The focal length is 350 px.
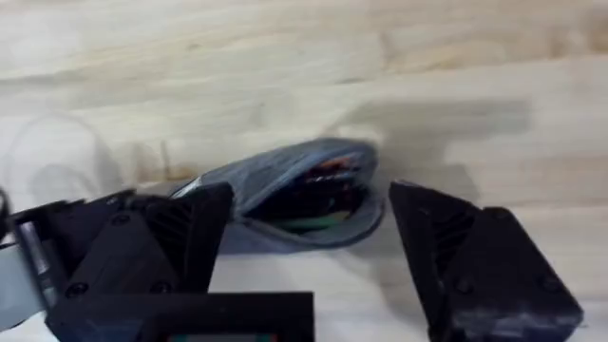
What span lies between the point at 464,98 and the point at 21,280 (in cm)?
40.0

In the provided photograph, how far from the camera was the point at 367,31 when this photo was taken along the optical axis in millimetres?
346

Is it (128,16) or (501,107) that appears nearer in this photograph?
(501,107)

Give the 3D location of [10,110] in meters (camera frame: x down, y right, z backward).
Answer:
(-0.068, -0.365, -0.426)

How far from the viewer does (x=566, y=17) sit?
0.314 metres

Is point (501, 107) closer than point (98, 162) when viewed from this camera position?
Yes

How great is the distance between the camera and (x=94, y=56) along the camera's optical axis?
402mm

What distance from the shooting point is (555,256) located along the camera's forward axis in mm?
321

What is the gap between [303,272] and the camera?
36.7 centimetres

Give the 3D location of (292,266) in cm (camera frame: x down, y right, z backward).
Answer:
(10.7, -1.7, -36.9)

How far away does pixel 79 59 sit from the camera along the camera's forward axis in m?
0.406

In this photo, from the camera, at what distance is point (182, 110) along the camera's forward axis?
38.4cm

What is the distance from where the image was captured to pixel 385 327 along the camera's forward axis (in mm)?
353

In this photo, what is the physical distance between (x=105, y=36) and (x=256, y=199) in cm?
28.5

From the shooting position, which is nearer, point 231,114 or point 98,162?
point 231,114

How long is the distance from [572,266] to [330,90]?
0.280 m

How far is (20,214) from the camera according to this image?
277mm

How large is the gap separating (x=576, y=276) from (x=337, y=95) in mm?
279

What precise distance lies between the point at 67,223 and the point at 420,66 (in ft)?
1.118

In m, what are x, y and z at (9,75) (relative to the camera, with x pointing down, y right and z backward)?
(-0.111, -0.365, -0.424)

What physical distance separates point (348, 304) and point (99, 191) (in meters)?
0.312
